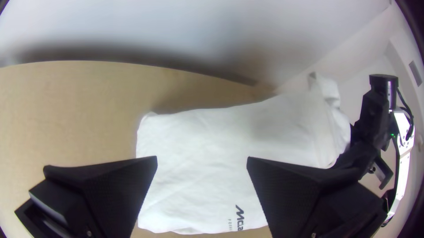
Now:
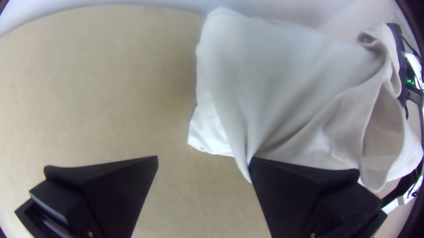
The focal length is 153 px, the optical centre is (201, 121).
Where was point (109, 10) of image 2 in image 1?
[136, 71]
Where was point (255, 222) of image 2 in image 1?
[233, 231]
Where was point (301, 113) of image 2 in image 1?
hidden
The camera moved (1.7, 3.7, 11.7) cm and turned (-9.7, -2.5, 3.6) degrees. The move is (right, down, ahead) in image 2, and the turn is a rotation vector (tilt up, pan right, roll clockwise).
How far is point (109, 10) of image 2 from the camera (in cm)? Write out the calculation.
In image 1: (136, 71)
Lens distortion: too large to triangulate
Estimated depth ≈ 17.1 cm
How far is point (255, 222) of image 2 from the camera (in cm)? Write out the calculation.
In image 1: (233, 231)
Lens distortion: too large to triangulate
Estimated depth ≈ 18.1 cm
